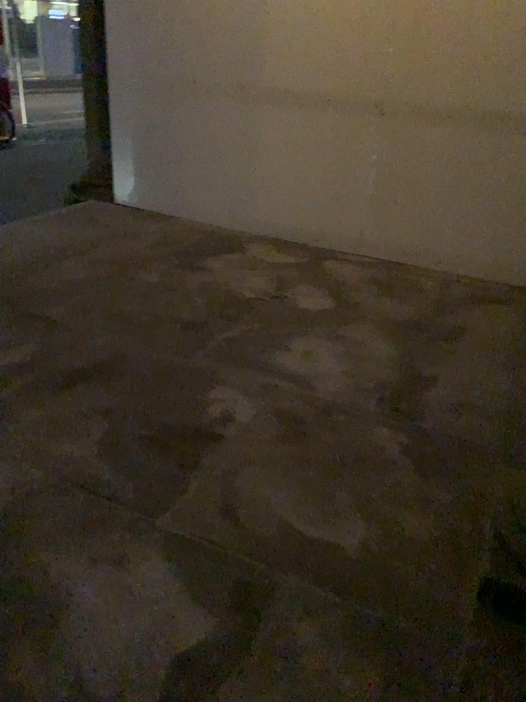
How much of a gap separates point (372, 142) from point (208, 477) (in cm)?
303

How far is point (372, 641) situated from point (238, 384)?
4.56 feet

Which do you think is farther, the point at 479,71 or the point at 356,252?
the point at 356,252

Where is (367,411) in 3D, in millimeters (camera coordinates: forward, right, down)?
(2629, 476, 307)

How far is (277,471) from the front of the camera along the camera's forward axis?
2215 mm

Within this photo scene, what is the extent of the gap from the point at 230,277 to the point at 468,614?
9.00 feet

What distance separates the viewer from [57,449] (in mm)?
2236

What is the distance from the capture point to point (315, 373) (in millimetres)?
2908

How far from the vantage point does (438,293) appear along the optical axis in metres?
3.96

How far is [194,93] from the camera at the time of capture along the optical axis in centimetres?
466

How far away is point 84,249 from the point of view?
4.27 m

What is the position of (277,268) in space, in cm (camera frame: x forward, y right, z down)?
(420, 11, -54)

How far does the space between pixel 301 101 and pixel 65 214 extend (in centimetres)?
218

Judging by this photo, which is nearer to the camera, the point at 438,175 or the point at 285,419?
the point at 285,419

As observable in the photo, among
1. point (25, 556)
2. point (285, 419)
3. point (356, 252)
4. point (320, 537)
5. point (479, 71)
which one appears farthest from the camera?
point (356, 252)

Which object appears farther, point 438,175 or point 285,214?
point 285,214

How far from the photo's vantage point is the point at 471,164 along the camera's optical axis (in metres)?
4.00

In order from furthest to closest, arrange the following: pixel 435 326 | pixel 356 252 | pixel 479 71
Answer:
pixel 356 252
pixel 479 71
pixel 435 326

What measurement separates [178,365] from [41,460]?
0.89 metres

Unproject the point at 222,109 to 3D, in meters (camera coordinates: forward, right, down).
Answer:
(4.62, -0.32, -1.86)

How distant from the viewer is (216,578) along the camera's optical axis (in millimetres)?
1757

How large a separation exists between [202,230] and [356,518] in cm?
335

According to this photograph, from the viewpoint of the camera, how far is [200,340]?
314cm
